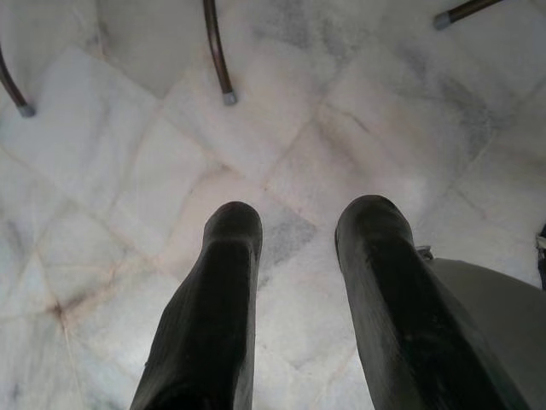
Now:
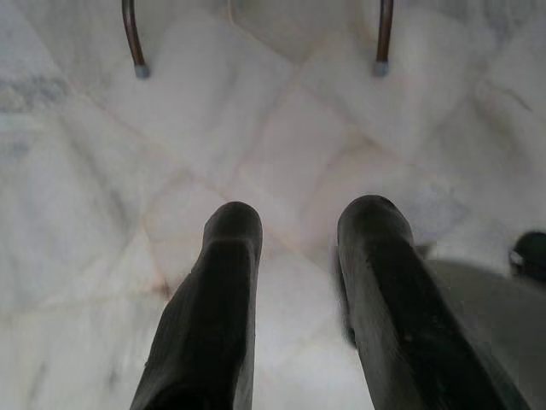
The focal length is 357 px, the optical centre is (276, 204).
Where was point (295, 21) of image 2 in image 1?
[157, 58]
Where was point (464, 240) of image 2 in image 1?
[313, 256]
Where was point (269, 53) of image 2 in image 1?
[135, 89]
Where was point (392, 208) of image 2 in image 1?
on the gripper
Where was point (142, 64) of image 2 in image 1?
[25, 105]
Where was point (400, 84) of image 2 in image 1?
[251, 111]
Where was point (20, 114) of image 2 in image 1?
out of view
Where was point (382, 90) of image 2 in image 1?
[235, 119]
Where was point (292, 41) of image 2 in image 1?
[154, 76]
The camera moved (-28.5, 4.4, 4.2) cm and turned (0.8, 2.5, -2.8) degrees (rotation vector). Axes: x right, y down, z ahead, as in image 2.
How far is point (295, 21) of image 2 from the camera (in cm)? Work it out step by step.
Same point in image 1: (157, 58)
Lens distortion: small
Corrected for the turn = (157, 58) rotated by (-0.8, -2.5, 2.8) degrees = (147, 56)
Disparity in x = 147 − 295 = -148 px
Pixels from centre = 147 − 276 = -129 px
Depth = (focal length × move right − pixels from centre × move ahead) ÷ disparity = (357 × (-28.5) − (-129) × 4.2) ÷ (-148) = (-10174.5 − (-541.8)) ÷ (-148) = -9632.7 ÷ (-148) = 65.1 cm
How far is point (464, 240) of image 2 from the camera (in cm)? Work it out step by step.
Same point in image 1: (313, 256)
Lens distortion: small
Corrected for the turn = (313, 256) rotated by (-0.8, -2.5, 2.8) degrees = (295, 262)
Disparity in x = 295 − 464 = -169 px
Pixels from centre = 295 − 276 = 19 px
Depth = (focal length × move right − pixels from centre × move ahead) ÷ disparity = (357 × (-28.5) − 19 × 4.2) ÷ (-169) = (-10174.5 − 79.8) ÷ (-169) = -10254.3 ÷ (-169) = 60.7 cm
